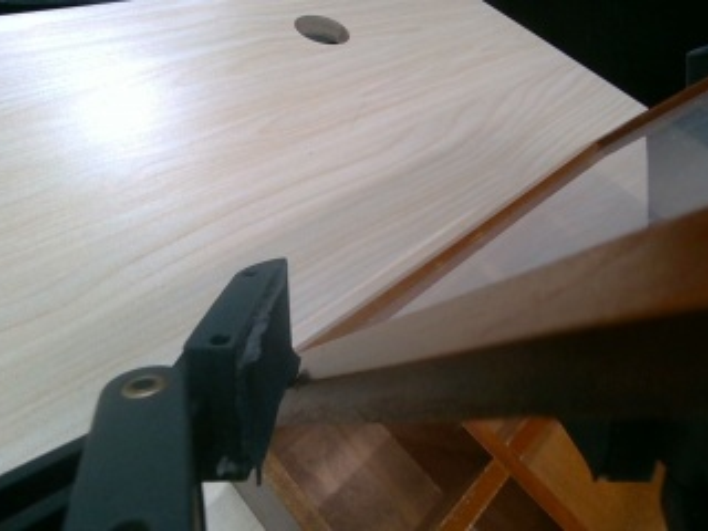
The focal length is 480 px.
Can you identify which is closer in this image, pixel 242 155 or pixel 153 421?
pixel 153 421

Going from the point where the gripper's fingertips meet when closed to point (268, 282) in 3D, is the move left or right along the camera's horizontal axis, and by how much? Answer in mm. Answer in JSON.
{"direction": "left", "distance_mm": 28}

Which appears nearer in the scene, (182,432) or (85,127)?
(182,432)

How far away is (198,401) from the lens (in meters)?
0.076

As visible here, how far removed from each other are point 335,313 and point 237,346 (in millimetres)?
170

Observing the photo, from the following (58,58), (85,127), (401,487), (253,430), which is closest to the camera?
(253,430)

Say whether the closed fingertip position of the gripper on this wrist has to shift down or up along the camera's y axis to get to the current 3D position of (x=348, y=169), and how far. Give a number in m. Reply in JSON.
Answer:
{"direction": "up", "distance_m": 0.071}

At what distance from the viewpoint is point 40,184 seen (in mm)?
253

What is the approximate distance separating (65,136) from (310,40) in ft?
0.717

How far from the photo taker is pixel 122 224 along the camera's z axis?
0.818 feet

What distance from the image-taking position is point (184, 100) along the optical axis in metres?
0.321

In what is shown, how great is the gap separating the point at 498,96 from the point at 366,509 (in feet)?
1.208

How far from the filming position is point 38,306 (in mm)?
213

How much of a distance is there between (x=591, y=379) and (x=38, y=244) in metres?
0.253

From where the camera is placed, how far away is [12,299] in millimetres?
212

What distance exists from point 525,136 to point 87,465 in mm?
406

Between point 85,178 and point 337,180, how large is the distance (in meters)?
0.143

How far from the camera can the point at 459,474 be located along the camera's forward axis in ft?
0.669

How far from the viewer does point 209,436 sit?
7.7 cm

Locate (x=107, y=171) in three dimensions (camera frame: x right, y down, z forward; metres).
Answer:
(-0.137, -0.052, 0.269)

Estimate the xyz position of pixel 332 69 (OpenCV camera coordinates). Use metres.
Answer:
(-0.017, -0.158, 0.388)

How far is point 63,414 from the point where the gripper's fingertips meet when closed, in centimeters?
15.5

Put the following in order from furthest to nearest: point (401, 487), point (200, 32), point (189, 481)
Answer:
1. point (200, 32)
2. point (401, 487)
3. point (189, 481)

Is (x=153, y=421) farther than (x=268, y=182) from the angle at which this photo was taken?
No

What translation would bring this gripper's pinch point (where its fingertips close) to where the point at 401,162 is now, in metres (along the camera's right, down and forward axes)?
(0.022, -0.079, 0.222)

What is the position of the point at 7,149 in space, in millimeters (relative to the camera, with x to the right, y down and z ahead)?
(-187, -63, 262)

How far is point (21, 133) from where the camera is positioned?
0.271 meters
